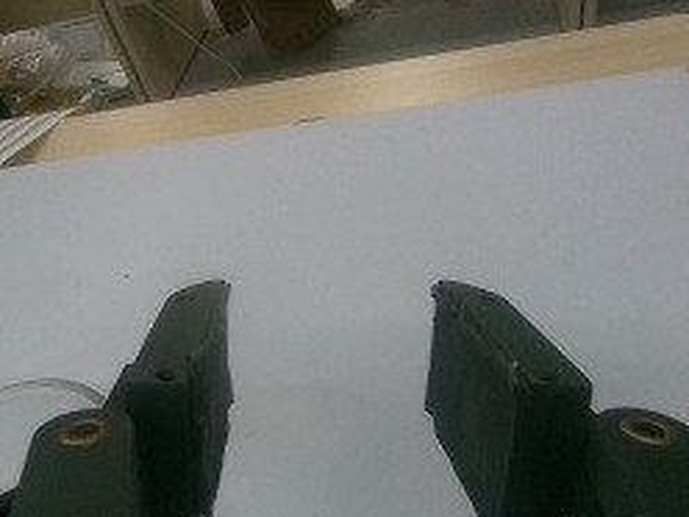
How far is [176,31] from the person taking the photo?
196.2cm

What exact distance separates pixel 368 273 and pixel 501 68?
208 mm

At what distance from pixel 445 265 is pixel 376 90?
19.6 centimetres

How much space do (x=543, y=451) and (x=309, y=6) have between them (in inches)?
78.05

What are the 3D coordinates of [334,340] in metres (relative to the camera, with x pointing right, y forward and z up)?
(-0.005, 0.254, -0.035)

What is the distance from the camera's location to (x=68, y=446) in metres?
0.063

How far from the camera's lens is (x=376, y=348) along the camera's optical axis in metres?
0.247

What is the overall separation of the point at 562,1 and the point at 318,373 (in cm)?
171.9

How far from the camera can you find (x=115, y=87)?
1.907 metres

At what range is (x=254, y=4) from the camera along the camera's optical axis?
1.852 meters

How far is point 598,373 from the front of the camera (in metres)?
0.222

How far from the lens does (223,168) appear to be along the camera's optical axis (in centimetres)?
35.9

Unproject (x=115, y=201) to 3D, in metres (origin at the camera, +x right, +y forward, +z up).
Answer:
(-0.141, 0.360, 0.035)

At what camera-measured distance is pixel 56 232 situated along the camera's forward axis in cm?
35.1

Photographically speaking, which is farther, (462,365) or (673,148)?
(673,148)

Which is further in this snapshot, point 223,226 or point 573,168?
point 223,226

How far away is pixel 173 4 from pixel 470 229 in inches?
77.19

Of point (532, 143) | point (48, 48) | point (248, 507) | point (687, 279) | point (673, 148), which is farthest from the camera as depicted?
point (48, 48)

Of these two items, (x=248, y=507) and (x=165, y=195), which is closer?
(x=248, y=507)

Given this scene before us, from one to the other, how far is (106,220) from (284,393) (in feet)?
0.580

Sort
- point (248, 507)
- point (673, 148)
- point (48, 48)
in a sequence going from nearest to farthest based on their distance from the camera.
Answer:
point (248, 507)
point (673, 148)
point (48, 48)

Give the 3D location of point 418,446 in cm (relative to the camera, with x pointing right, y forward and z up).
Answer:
(2.6, 21.4, -6.6)

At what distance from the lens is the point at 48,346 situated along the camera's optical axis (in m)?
0.284
